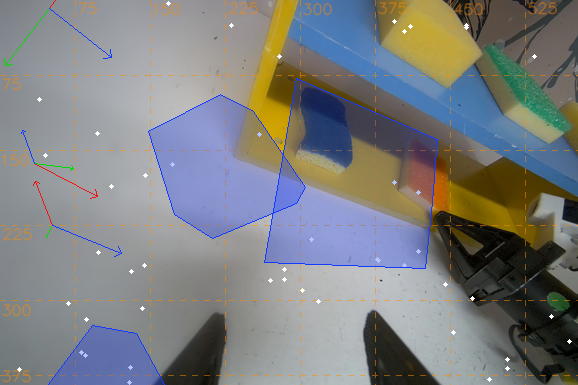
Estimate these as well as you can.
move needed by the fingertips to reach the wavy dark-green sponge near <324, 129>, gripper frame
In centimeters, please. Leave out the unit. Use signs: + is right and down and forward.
[4.1, -3.1, 21.8]
